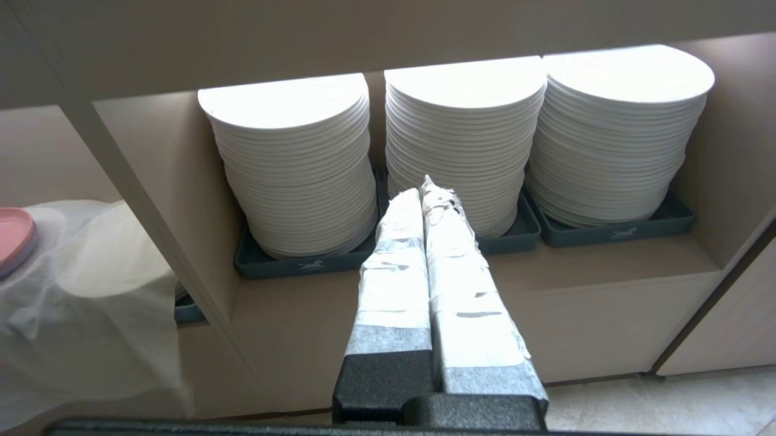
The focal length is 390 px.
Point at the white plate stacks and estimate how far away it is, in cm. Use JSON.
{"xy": [467, 138], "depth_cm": 52.6}
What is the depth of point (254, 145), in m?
0.51
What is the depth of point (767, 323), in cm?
73.1
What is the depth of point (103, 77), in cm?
33.3
